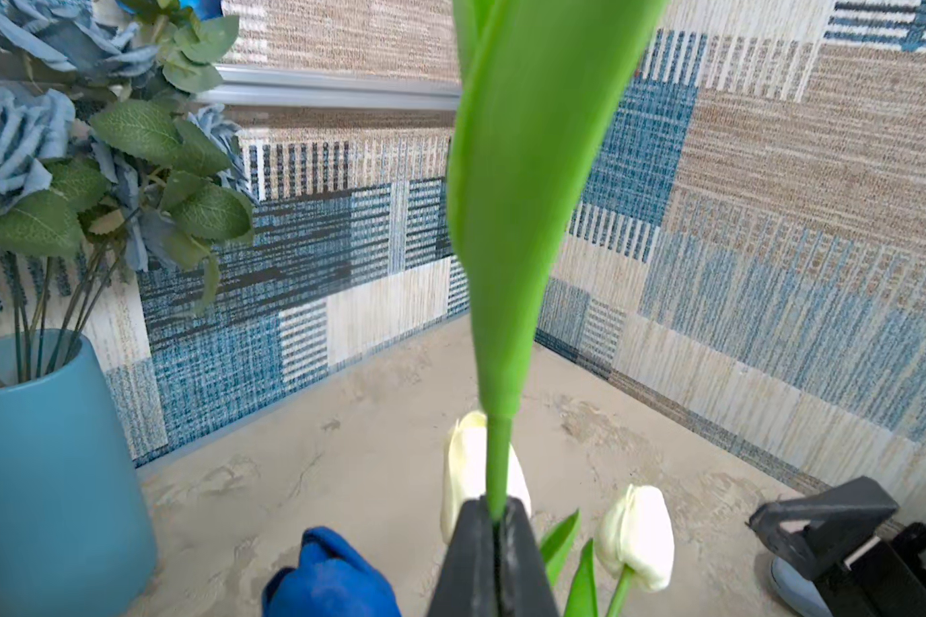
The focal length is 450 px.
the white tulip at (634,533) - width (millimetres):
36
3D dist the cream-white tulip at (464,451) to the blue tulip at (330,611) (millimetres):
56
